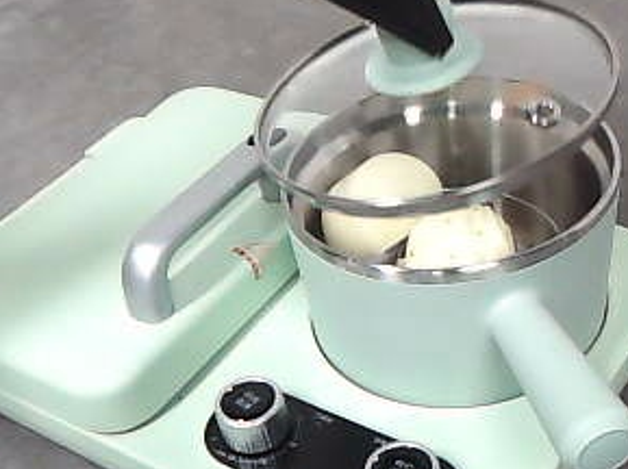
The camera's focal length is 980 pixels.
depth at the smooth cream-white bun at <472, 233>: 16.8 inches
the smooth cream-white bun at <472, 233> width across: 1.0 inches
the smooth cream-white bun at <472, 233> size along longest axis: 1.8 inches
